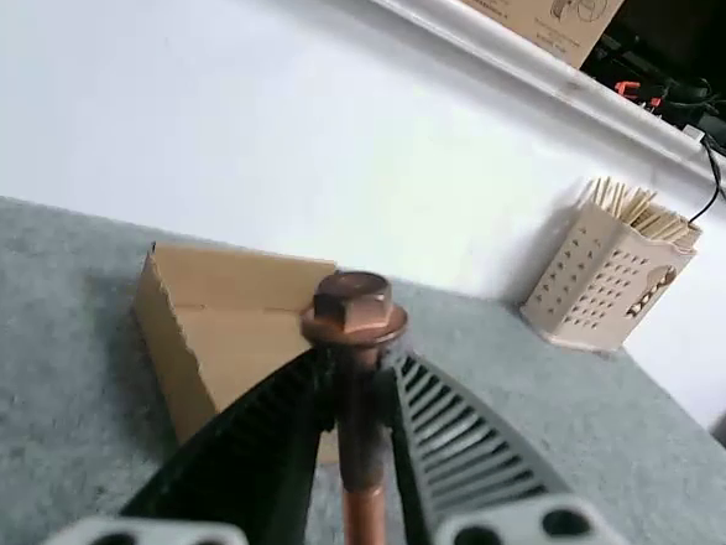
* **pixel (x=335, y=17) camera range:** 17 inches
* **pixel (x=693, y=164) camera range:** 25 inches
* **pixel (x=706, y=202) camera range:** 29 inches
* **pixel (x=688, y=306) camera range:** 33 inches
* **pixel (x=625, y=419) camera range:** 22 inches
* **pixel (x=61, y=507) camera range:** 10 inches
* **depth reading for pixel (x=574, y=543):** 3 inches
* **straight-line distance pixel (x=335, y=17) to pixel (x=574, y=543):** 18 inches
